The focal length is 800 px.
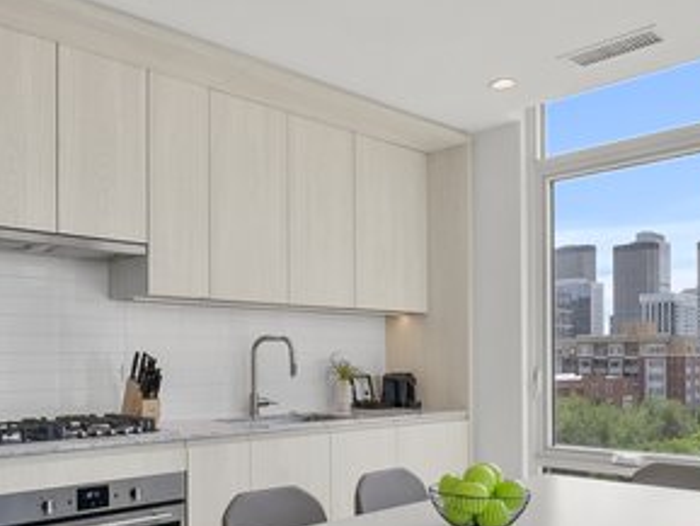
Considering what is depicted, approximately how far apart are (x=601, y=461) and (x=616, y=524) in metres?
2.05

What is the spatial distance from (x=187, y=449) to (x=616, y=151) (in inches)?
101

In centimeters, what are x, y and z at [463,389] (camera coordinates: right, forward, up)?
(61, 442, -72)

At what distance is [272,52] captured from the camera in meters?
3.40

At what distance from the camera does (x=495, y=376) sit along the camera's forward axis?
14.4ft

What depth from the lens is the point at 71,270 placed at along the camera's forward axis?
3442 millimetres

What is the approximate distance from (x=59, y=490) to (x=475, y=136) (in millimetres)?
2993

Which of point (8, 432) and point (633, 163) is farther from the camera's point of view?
point (633, 163)

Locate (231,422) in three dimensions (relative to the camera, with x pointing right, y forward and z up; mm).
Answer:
(-570, 3696, -773)

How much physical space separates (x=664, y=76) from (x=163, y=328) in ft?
8.72

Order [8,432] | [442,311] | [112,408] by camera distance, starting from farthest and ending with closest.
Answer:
[442,311] → [112,408] → [8,432]

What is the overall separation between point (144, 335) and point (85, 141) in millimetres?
968

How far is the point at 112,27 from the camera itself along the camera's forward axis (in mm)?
3013

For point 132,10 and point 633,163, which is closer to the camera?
point 132,10

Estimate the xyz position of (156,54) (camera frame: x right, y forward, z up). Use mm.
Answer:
(-779, 3264, 796)

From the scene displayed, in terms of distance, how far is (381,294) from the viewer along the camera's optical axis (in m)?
4.38

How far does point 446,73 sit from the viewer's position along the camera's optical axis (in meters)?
3.70

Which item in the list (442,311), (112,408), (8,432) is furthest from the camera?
(442,311)

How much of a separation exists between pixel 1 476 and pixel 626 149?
321 centimetres

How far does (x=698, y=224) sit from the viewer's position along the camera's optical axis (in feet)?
12.6

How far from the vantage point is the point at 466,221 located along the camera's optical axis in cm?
455

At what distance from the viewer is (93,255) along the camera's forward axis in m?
3.43
